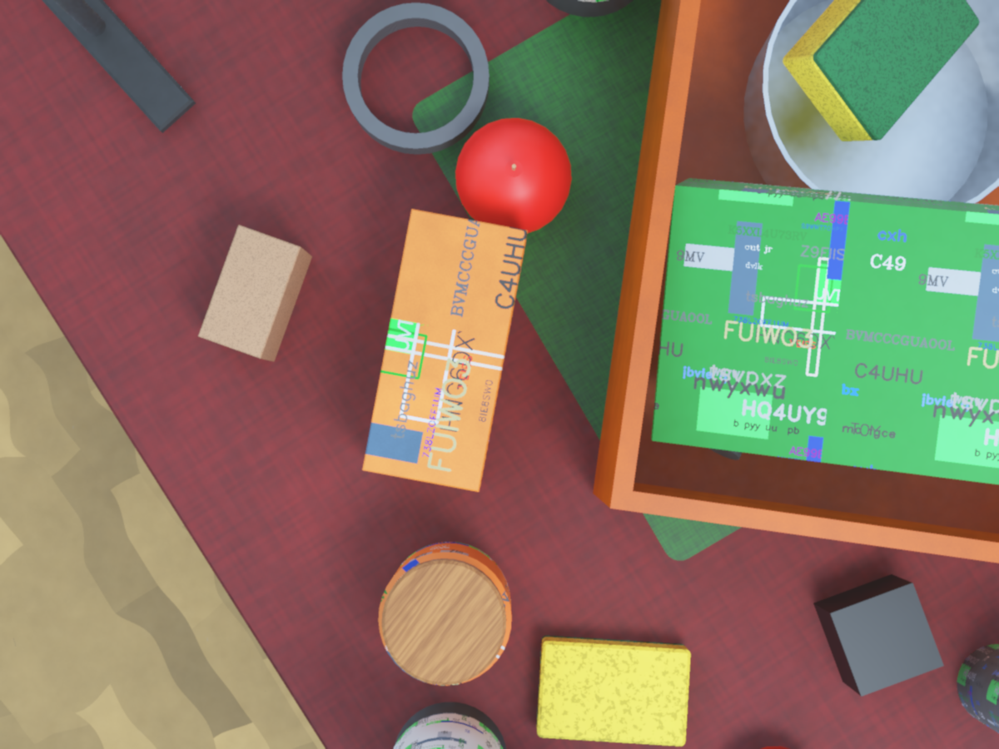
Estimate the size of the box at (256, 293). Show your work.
Physical size ≈ 7.4 cm
Edges: (236, 349), (276, 238)
Apparent size = √((276 - 236)² + (349 - 238)²) = 118 px
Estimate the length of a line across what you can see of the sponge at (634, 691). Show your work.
Physical size ≈ 9.7 cm
Edges: (538, 686), (688, 695)
Apparent size = √((688 - 538)² + (695 - 686)²) = 150 px
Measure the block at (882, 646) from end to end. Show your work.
Physical size ≈ 6.7 cm
Edges: (860, 586), (896, 683)
Apparent size = √((896 - 860)² + (683 - 586)²) = 103 px
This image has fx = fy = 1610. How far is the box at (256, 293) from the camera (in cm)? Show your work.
Depth = focal length · physical size / apparent size = 1610 · 7.4 / 118 = 101.0 cm
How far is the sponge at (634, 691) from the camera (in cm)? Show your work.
Depth = focal length · physical size / apparent size = 1610 · 9.7 / 150 = 104.1 cm
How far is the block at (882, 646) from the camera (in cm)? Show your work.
Depth = focal length · physical size / apparent size = 1610 · 6.7 / 103 = 104.7 cm
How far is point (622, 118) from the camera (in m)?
1.077
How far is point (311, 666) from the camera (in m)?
1.070
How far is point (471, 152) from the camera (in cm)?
101.9
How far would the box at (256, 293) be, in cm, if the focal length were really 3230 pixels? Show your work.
Depth = focal length · physical size / apparent size = 3230 · 7.4 / 118 = 202.6 cm
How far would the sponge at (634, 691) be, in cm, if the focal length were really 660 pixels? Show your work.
Depth = focal length · physical size / apparent size = 660 · 9.7 / 150 = 42.7 cm
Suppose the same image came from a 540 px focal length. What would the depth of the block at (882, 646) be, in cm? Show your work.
Depth = focal length · physical size / apparent size = 540 · 6.7 / 103 = 35.1 cm
